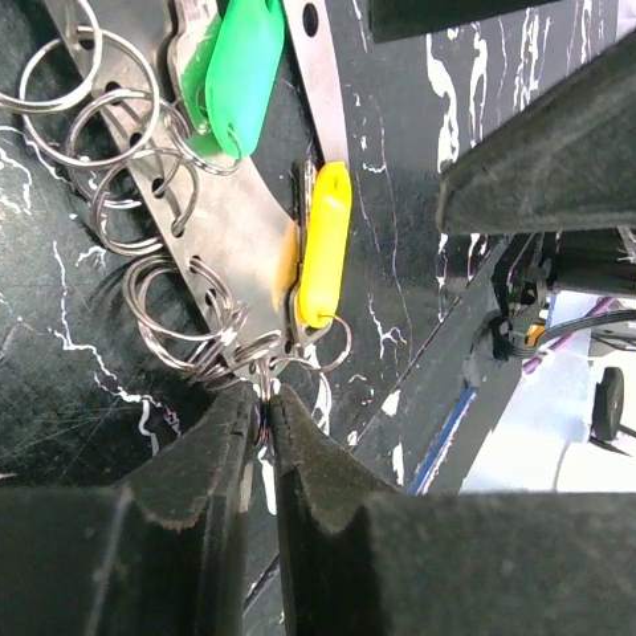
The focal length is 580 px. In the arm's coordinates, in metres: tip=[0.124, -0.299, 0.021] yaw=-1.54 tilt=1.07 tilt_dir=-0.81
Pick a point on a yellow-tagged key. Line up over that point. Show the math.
Yellow-tagged key: at (327, 224)
Where the gripper would land: (234, 384)
Gap right in the picture ≈ 0.031 m
Gap up in the picture ≈ 0.041 m
Picture right, in the arm's axes = (cos(yaw), sin(yaw)) = (cos(-1.54), sin(-1.54)) = (0.031, -1.000)
Picture up, in the arm's axes = (-sin(yaw), cos(yaw)) = (1.000, 0.031)
Move = gap right * picture right + gap up * picture up = 0.031 * (0.031, -1.000) + 0.041 * (1.000, 0.031) = (0.042, -0.030) m
New position = tip + move = (0.124, -0.299) + (0.042, -0.030) = (0.166, -0.329) m
Distance to move = sqrt(0.042^2 + (-0.030)^2) = 0.052 m
Lined up before moving (within 0.02 m)? 0.052 >= 0.02, so no
